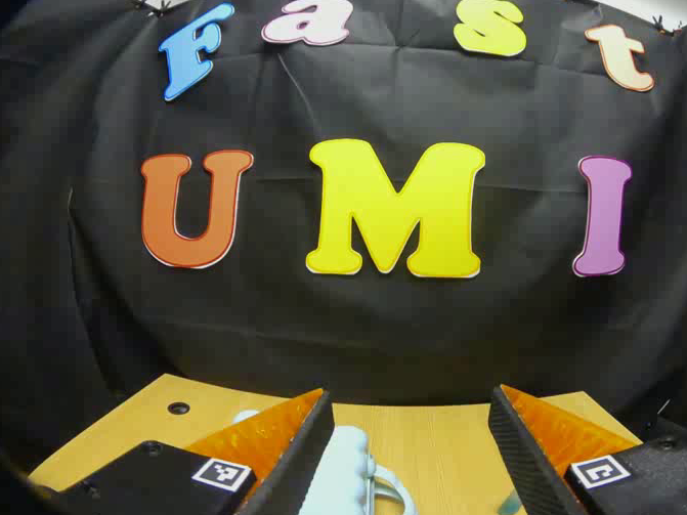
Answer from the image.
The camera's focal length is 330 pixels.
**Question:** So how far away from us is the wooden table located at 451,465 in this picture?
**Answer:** Around 425 millimeters.

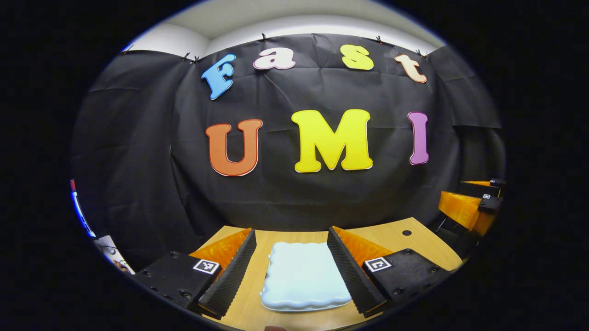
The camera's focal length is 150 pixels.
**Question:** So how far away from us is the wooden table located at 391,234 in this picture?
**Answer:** Around 489 millimeters.

